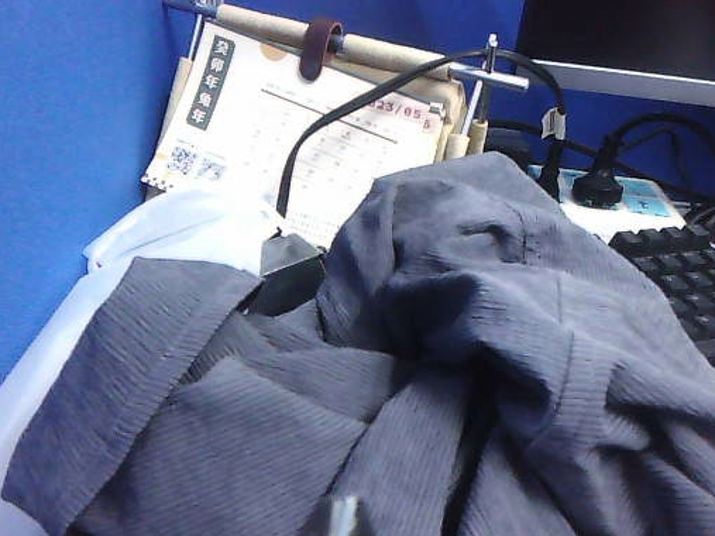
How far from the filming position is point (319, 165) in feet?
1.33

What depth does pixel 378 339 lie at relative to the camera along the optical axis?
23.1cm

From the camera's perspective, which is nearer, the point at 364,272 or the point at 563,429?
the point at 563,429

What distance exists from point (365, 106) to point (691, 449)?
0.28 metres

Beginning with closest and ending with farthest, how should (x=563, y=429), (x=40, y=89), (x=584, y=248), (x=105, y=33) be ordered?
(x=563, y=429)
(x=584, y=248)
(x=40, y=89)
(x=105, y=33)

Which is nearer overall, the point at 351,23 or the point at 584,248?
the point at 584,248

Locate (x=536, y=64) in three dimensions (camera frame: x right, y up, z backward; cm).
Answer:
(11.1, 12.7, -38.9)

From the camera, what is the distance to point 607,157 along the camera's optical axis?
496 mm

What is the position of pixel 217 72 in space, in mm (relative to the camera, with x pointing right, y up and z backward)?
(-91, 127, -423)

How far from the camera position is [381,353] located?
0.23 metres

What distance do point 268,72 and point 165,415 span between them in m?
0.28

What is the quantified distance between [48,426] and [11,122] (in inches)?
5.78

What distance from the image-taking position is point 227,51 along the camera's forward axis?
0.42 meters

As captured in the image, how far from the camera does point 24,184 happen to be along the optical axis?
291 millimetres

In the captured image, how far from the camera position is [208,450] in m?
0.18

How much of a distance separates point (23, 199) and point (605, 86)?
0.34 m

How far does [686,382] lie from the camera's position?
17.1 cm

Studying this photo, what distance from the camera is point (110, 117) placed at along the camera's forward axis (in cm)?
37.2

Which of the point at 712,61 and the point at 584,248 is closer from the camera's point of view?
the point at 584,248

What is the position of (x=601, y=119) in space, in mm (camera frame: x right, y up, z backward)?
(211, 129, -539)

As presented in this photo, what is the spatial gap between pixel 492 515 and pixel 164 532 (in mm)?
87

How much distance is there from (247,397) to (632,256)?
1.071ft

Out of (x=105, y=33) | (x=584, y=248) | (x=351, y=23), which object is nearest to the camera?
(x=584, y=248)
